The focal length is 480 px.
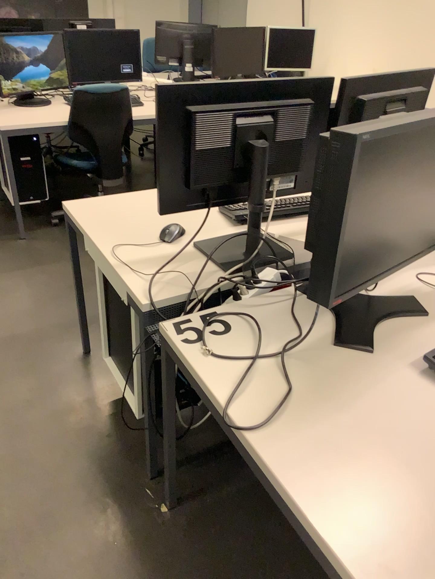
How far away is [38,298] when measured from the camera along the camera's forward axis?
2590 mm

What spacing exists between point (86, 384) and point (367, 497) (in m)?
1.48

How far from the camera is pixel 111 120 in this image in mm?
2984

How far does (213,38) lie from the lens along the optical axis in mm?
3881

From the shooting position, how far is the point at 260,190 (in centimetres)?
141

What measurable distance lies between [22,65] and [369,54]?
275 centimetres

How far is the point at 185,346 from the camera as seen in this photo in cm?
113

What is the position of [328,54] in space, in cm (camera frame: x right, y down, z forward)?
(102, -209, 440)

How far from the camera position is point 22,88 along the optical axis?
3.27m

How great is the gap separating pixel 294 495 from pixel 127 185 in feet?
9.14

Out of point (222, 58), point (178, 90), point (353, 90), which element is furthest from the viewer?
point (222, 58)

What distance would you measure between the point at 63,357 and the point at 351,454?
160 cm

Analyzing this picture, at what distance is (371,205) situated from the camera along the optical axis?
101 centimetres

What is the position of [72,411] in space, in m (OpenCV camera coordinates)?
(-0.57, 0.51, 1.90)

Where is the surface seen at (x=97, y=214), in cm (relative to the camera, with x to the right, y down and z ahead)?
(-43, -25, 176)

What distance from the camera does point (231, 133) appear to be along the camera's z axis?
1383 mm

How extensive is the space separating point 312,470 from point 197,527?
83 centimetres

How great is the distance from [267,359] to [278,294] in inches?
11.7

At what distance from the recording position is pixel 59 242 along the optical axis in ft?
10.5

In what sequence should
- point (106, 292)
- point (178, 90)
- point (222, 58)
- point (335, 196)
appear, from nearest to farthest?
point (335, 196) → point (178, 90) → point (106, 292) → point (222, 58)

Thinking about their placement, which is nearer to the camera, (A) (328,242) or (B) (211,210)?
(A) (328,242)

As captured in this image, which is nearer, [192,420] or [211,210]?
[192,420]

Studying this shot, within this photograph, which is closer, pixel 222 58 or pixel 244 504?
pixel 244 504
